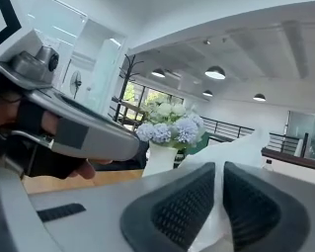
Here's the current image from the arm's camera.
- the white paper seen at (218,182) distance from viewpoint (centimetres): 10
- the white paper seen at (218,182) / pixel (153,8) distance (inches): 144
